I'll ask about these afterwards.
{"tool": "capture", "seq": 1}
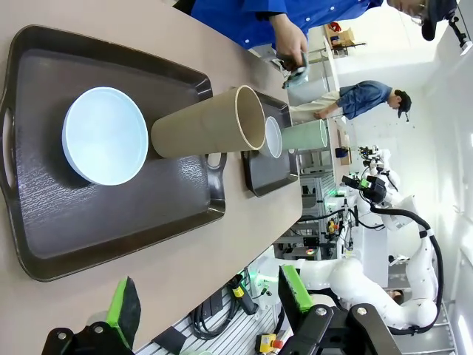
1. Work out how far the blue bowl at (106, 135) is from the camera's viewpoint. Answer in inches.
11.8 inches.
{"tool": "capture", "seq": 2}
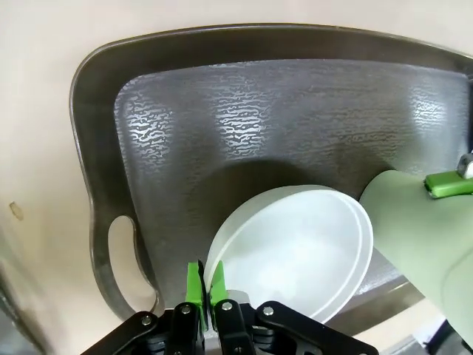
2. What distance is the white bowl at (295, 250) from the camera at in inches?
6.5 inches.
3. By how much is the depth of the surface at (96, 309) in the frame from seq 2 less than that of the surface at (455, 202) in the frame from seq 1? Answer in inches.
115.9 inches.
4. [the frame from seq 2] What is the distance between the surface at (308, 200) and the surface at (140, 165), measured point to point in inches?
4.2 inches.
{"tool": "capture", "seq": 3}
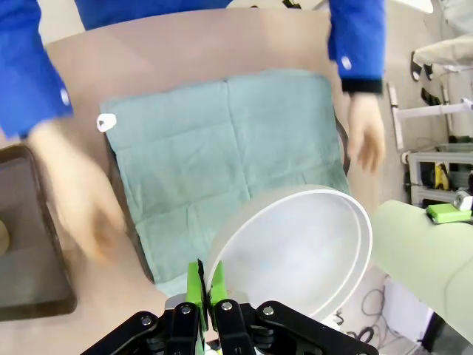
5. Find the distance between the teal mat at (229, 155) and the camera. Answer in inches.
17.0 inches.
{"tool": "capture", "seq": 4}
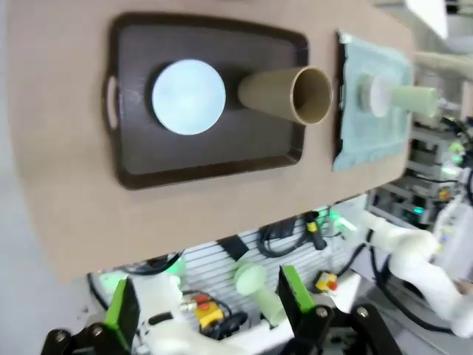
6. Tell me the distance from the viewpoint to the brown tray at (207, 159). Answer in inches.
19.5 inches.
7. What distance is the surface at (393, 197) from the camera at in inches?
115.4 inches.
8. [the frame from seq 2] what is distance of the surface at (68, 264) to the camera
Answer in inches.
7.1 inches.
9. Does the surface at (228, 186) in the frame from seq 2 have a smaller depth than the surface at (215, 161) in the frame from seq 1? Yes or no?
Yes.
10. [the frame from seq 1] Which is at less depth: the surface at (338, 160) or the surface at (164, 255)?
The surface at (164, 255).
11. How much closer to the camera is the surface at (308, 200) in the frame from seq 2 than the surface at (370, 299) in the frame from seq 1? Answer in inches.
22.8 inches.
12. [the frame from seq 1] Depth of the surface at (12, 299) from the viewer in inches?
7.9 inches.
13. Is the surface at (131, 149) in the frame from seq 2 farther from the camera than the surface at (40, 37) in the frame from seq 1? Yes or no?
No.
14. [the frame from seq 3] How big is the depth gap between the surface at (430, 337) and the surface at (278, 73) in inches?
36.5 inches.
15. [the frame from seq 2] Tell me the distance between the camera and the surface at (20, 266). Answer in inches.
6.8 inches.
